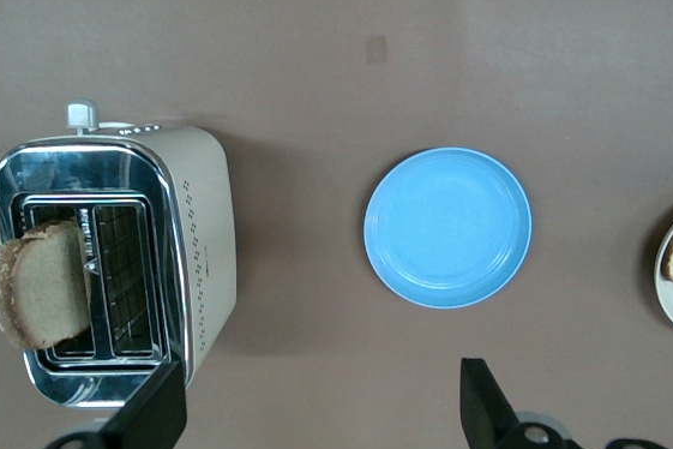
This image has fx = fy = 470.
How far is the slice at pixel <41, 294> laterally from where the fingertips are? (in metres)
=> From here, 0.24 metres to the left.
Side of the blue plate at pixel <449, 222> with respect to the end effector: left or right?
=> Should be right.
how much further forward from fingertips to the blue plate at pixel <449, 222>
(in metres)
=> 0.40 metres forward.
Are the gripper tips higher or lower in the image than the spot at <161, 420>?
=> In the image, the gripper tips appear higher than the spot at <161, 420>.
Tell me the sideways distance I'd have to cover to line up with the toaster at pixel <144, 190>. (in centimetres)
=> Probably 16 centimetres to the left.
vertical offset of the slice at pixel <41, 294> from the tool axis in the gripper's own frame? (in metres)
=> Move the gripper 0.04 metres down.
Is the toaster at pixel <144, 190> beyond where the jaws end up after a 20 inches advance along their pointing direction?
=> No
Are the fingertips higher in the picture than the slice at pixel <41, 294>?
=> No.
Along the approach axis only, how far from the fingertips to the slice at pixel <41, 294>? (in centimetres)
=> 21 centimetres forward.
